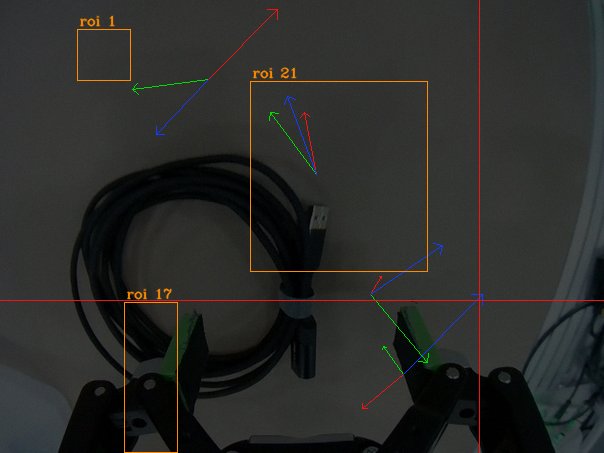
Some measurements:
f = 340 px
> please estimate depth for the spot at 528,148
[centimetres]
The depth of the spot at 528,148 is 17.2 cm.
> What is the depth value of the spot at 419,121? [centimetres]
The camera depth at the spot at 419,121 is 16.9 cm.
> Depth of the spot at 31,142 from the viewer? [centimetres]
Seen from the camera, the spot at 31,142 lies at a depth of 16.4 cm.
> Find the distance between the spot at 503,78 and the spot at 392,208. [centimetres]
A straight line from the spot at 503,78 to the spot at 392,208 would be 10.5 cm long.
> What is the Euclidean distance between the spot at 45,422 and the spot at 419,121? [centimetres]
The spot at 45,422 and the spot at 419,121 are 32.3 cm apart.
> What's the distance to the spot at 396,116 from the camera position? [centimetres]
Looking through the camera, the spot at 396,116 is about 16.8 cm away.
